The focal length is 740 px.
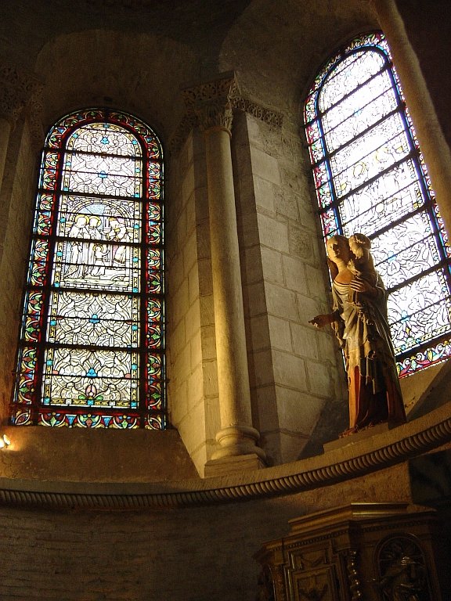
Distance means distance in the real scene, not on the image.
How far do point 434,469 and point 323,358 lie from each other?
252cm

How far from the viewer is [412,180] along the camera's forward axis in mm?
7590

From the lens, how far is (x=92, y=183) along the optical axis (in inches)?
353

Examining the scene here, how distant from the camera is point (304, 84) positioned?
9477 mm

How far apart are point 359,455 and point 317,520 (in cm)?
108

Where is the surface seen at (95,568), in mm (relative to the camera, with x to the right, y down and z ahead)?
(-986, 2028, 5613)

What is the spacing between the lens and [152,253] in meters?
8.51

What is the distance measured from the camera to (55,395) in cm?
720

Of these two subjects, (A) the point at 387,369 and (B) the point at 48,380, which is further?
(B) the point at 48,380

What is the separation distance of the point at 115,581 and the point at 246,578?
98 cm

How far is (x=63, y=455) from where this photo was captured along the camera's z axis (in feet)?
21.7

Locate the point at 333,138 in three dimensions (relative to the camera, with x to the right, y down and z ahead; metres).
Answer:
(1.29, -1.93, 8.80)

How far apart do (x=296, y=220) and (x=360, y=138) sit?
49.6 inches

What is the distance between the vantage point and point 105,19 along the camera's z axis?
9344 millimetres

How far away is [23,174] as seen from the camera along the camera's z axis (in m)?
8.42

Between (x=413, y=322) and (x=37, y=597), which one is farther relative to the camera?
(x=413, y=322)

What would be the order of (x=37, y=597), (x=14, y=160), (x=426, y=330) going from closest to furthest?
1. (x=37, y=597)
2. (x=426, y=330)
3. (x=14, y=160)

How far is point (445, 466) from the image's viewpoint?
4.74 m

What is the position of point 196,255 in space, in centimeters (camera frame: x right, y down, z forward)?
(-30, -47, 770)

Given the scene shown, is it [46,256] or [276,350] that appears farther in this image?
[46,256]

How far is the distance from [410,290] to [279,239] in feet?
5.05

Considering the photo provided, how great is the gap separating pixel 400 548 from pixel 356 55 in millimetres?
6657

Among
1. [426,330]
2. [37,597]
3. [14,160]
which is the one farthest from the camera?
[14,160]
